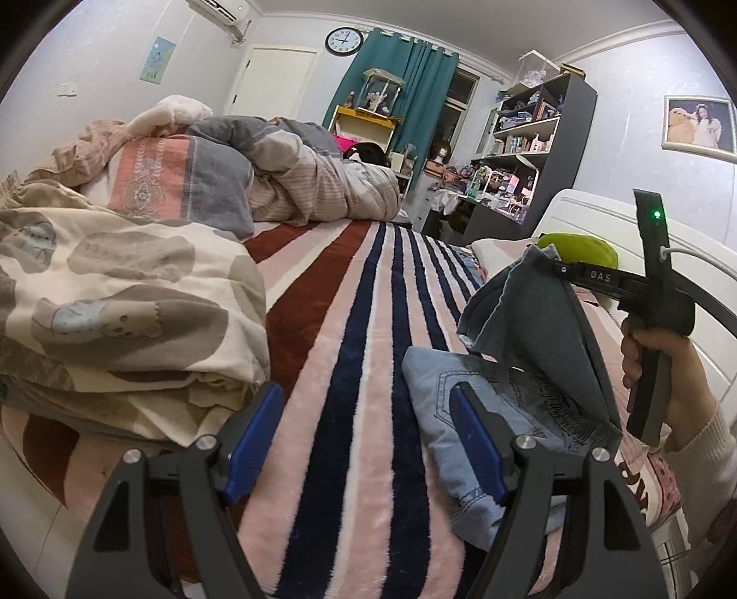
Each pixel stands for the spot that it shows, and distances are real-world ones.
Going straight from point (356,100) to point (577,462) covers 318.8 centimetres.
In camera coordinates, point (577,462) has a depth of 6.2 centimetres.
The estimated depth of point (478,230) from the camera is 151.6 centimetres.
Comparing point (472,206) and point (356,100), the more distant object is point (356,100).
